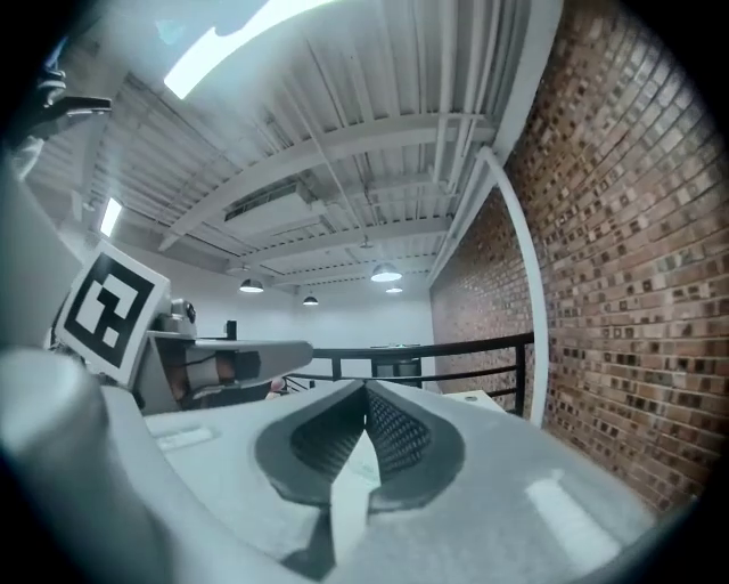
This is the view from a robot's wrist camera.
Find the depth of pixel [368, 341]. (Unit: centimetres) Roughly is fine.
586 cm
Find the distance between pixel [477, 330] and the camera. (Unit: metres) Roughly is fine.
2.21 m
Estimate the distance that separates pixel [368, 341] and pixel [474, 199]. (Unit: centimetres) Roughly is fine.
513 cm
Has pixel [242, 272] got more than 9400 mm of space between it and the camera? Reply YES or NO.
NO
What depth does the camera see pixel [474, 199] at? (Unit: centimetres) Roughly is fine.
178 cm
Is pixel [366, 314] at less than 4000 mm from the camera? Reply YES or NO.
NO
